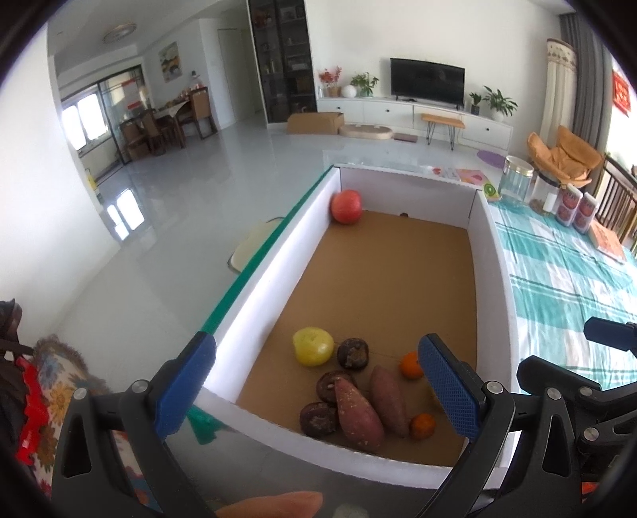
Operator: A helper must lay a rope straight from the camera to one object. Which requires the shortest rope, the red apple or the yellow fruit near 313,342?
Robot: the yellow fruit
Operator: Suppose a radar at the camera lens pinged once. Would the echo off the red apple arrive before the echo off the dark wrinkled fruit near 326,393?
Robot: no
